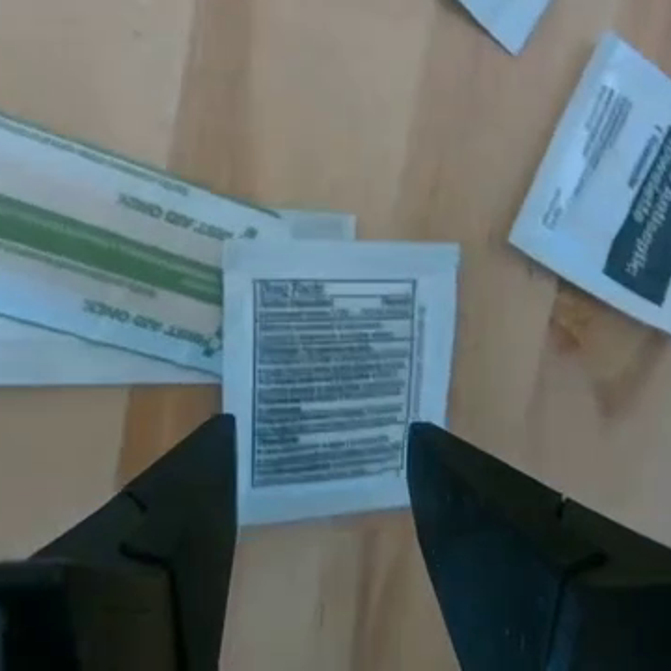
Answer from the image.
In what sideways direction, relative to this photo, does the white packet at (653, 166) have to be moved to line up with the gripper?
left
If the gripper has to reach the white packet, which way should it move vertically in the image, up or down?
up
